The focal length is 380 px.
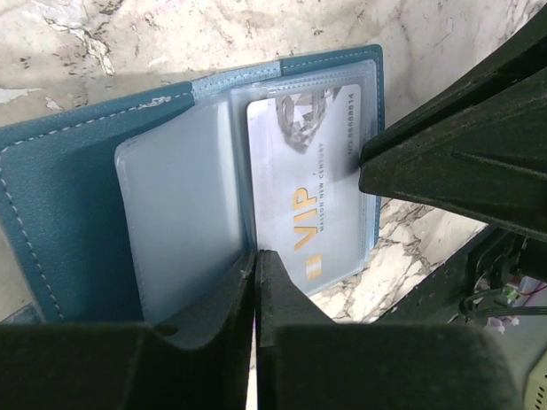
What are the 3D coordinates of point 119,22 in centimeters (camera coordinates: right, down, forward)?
(-4.2, -5.0, 10.5)

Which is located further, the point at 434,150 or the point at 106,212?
the point at 434,150

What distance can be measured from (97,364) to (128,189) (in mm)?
88

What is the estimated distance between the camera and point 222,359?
0.249ft

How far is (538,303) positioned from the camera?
1.483 feet

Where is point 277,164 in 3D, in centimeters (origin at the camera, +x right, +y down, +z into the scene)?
(0.2, -1.5, 14.2)

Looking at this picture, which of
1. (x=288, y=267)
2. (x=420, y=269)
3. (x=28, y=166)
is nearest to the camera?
(x=28, y=166)

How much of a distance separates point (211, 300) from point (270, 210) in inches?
2.30

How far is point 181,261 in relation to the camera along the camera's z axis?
0.430 feet

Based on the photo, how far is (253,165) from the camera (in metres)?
0.136

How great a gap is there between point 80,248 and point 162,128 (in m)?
0.042

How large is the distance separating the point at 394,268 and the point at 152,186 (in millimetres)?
174

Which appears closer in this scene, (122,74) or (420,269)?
(122,74)

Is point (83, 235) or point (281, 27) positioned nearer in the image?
point (83, 235)

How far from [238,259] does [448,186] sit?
8.4cm

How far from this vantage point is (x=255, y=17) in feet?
0.429

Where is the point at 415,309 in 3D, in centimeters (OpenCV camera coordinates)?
(10.4, 7.6, 27.8)

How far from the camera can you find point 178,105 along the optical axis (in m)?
0.118

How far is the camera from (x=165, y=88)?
0.116 meters

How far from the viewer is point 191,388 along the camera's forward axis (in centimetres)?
5.1

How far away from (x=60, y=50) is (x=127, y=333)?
0.091 metres

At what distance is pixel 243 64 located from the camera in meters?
0.133

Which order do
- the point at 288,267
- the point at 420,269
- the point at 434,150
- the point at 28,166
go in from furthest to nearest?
the point at 420,269 → the point at 288,267 → the point at 434,150 → the point at 28,166
